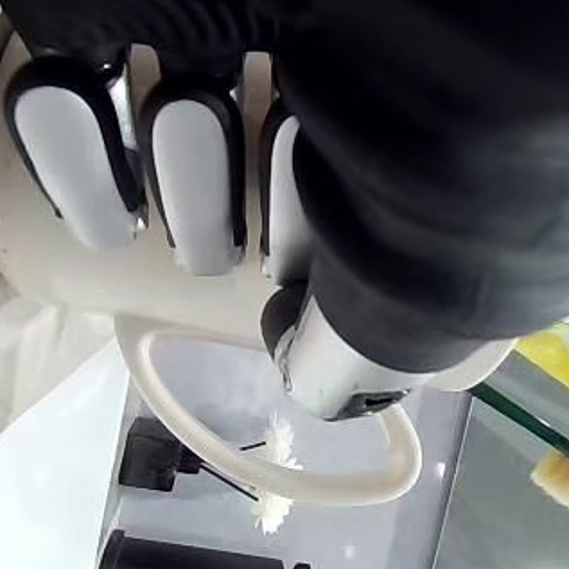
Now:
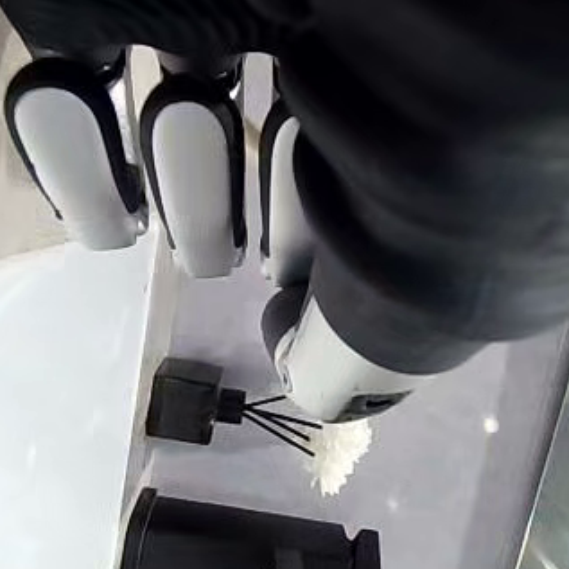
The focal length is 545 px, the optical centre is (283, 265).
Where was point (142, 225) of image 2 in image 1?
on the gripper
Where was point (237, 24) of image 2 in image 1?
on the gripper
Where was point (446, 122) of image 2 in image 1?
on the gripper
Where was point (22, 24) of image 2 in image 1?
on the gripper
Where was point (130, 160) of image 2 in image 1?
on the gripper
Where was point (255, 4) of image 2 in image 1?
on the gripper
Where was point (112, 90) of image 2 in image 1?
on the gripper
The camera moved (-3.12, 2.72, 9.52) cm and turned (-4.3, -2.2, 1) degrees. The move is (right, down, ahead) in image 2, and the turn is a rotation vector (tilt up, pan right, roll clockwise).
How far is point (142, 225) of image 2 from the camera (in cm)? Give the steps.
Same point in image 1: it moves with the camera, so can't triangulate
Depth ~ 12.1 cm
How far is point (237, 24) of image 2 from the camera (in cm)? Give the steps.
Same point in image 1: it moves with the camera, so can't triangulate
Depth ~ 8.4 cm
